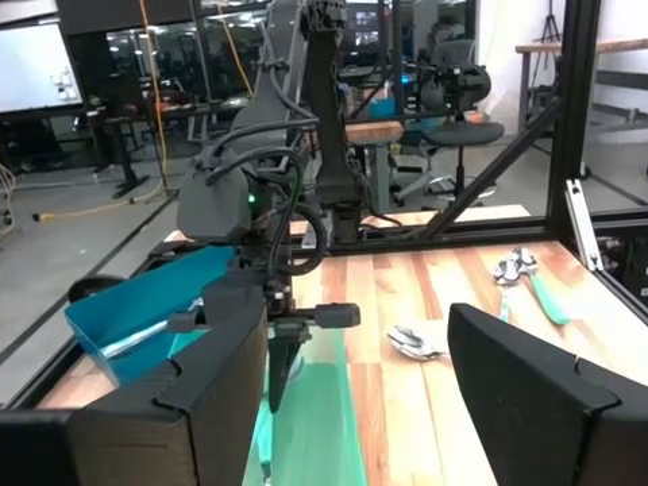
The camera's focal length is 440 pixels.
Looking from the camera, how much further away is point x=143, y=207 than point x=255, y=458?
(A) 3.49 m (B) 7.47 m
Answer:
A
I'm wondering how far point x=493, y=461 is from point x=255, y=458.
(A) 0.37 m (B) 0.17 m
Answer:
A
What's the camera's distance to point x=641, y=155?
(A) 3.60 m (B) 5.67 m (C) 8.92 m (D) 14.03 m
Answer:
A
Tell me how far into the scene point x=386, y=116 sits, measured from the camera.
(A) 2.10 m (B) 1.01 m
Answer:
A
